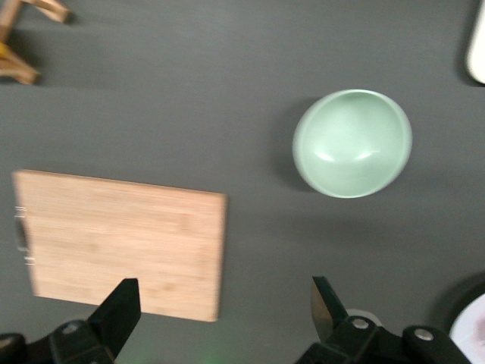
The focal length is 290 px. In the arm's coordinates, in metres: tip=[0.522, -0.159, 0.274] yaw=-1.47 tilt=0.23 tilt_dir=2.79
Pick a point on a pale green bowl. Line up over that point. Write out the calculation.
Pale green bowl: at (352, 139)
Spot straight below the gripper: (256, 171)
Gap right in the image ≈ 0.133 m
Gap up in the image ≈ 0.048 m
Image right, in the arm's axes = (cos(yaw), sin(yaw)) = (cos(-1.47), sin(-1.47)) = (0.101, -0.995)
Image up, in the arm's axes = (-sin(yaw), cos(yaw)) = (0.995, 0.101)
Move = gap right × image right + gap up × image up = 0.133 × (0.101, -0.995) + 0.048 × (0.995, 0.101) = (0.061, -0.127) m
Goal = tip + move = (0.522, -0.159) + (0.061, -0.127) = (0.583, -0.286) m
Length of the move = √(0.061² + (-0.127)²) = 0.141 m
Lined up before moving (within 0.02 m)? 0.141 ≥ 0.02, so no
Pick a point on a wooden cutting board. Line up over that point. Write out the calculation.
Wooden cutting board: at (98, 231)
Spot straight below the gripper: (256, 171)
Gap right in the image ≈ -0.257 m
Gap up in the image ≈ -0.099 m
Image right, in the arm's axes = (cos(yaw), sin(yaw)) = (cos(-1.47), sin(-1.47)) = (0.101, -0.995)
Image up, in the arm's axes = (-sin(yaw), cos(yaw)) = (0.995, 0.101)
Move = gap right × image right + gap up × image up = -0.257 × (0.101, -0.995) + (-0.099) × (0.995, 0.101) = (-0.124, 0.246) m
Goal = tip + move = (0.522, -0.159) + (-0.124, 0.246) = (0.398, 0.087) m
Length of the move = √((-0.124)² + 0.246²) = 0.275 m
Lined up before moving (within 0.02 m)? 0.275 ≥ 0.02, so no
